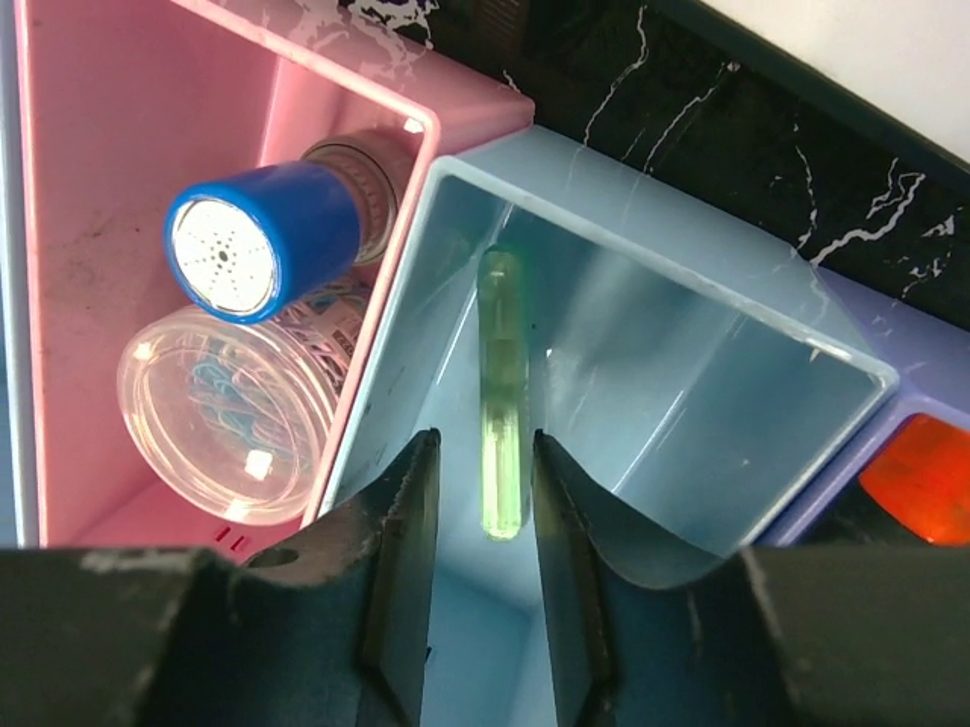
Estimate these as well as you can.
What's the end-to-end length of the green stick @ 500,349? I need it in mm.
83
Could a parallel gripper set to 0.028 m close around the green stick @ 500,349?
yes
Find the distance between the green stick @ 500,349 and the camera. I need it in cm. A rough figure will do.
16
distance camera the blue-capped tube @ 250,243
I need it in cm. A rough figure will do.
11
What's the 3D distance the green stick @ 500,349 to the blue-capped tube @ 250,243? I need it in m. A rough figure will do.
0.07
